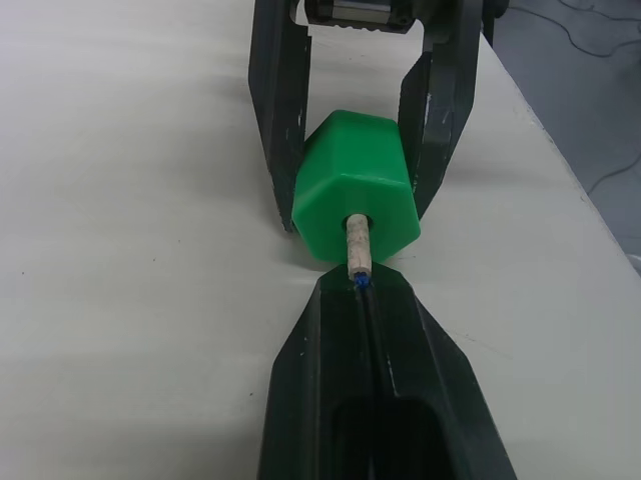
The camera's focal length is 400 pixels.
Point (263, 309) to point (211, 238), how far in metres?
Around 0.028m
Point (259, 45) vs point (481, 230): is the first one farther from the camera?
No
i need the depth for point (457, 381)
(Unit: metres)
Around 0.063m
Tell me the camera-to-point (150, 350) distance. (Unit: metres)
Around 0.090m
